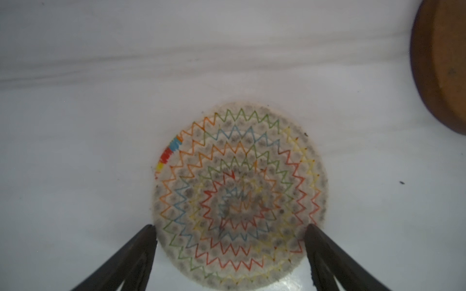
Find the left/right offset of the tan flower-shaped coaster located at x=240, y=196 relative to the tips of the gripper. Answer: Right: 0.2 inches.
I need the approach-axis distance from the fingertips to the tan flower-shaped coaster located at x=240, y=196. Answer: 0.3 inches.
Based on the wrist camera, what up or down move of the end effector aligns it with the tan flower-shaped coaster located at x=240, y=196? Answer: Up: 0.8 inches.
